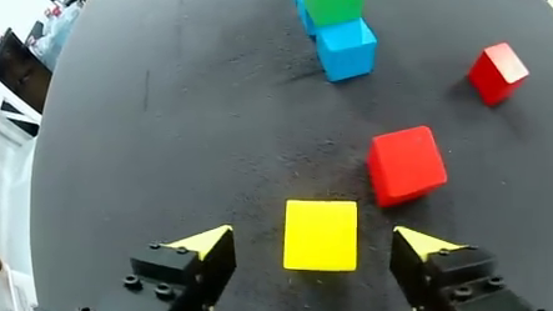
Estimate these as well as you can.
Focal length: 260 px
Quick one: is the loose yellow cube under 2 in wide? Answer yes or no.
Yes
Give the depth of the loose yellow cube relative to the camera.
4.2 in
